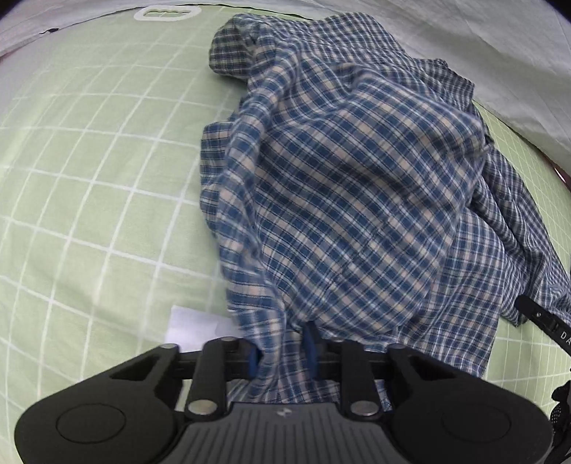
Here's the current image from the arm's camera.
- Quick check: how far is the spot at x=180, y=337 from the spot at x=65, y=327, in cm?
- Approx. 9.0 centimeters.
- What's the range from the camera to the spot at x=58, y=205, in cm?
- Approx. 16.9 centimeters.
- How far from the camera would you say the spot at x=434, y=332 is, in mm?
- Approx. 165 millimeters.
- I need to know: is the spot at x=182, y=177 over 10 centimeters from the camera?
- Yes.
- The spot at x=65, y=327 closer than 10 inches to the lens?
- Yes.
